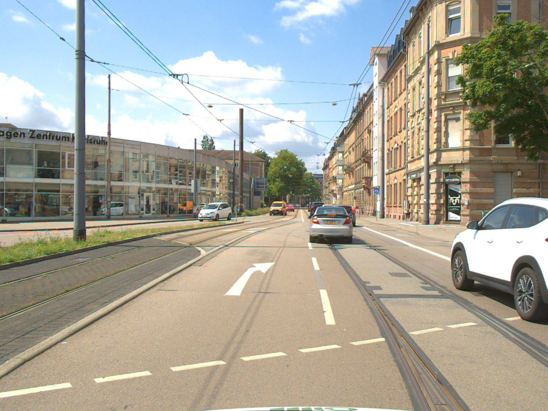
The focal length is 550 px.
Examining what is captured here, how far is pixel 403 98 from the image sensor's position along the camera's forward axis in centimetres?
4916

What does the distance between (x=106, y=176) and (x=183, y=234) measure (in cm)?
2592

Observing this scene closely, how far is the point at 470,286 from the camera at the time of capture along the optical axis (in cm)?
980

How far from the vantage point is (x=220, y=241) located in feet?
74.6

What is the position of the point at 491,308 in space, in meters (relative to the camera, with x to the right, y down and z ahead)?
(3.37, 1.52, 8.51)

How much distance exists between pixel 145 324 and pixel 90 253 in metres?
10.5

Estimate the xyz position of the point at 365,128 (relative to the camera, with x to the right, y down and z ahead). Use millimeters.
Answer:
(13131, -10600, 79228)

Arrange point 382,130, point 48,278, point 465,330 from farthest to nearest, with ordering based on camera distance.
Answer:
point 382,130, point 48,278, point 465,330

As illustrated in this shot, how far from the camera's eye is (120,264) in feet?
46.2

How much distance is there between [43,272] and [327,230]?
11.0 metres

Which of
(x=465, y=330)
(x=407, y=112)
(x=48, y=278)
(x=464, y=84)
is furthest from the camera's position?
(x=407, y=112)

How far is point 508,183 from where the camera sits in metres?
35.6

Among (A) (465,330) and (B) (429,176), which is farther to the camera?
(B) (429,176)

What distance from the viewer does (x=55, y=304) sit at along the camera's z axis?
8673 mm

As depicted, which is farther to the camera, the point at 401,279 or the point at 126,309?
the point at 401,279

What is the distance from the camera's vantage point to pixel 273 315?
309 inches

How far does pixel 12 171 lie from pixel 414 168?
3271 centimetres

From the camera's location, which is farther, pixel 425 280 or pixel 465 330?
pixel 425 280

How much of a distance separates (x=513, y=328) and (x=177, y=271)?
738 cm

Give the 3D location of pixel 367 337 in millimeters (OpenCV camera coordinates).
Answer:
(1119, 1502, 6599)

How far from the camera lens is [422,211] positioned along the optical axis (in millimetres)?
41027

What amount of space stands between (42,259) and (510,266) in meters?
11.2

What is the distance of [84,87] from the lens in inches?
733
